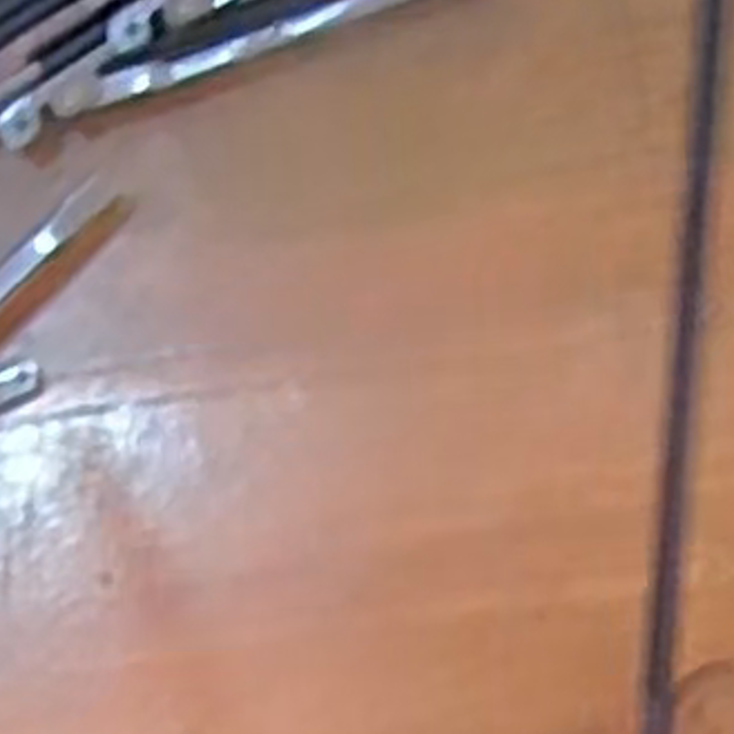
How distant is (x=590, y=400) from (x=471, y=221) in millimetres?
33

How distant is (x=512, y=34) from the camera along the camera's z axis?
0.793 ft

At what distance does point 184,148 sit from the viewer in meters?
0.24

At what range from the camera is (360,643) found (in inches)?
8.98

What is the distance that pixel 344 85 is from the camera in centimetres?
24.2

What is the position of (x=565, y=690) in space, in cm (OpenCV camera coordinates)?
(2.9, 4.6, 22.2)

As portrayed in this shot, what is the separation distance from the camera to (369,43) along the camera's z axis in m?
0.24

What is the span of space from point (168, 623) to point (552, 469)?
2.42 inches

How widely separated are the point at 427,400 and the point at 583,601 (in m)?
0.04

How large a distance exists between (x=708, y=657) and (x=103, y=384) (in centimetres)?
9.8

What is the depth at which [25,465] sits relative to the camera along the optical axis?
23.0 cm

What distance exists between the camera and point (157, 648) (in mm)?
228

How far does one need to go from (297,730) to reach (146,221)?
0.08 meters

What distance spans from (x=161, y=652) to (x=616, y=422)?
2.98 inches

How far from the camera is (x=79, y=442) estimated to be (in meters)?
0.23

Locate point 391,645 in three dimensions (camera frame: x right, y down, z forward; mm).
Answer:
(4, 41, 228)

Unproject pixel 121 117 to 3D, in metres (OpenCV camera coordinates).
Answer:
(-0.040, -0.040, 0.241)

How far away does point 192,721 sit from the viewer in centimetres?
22.7
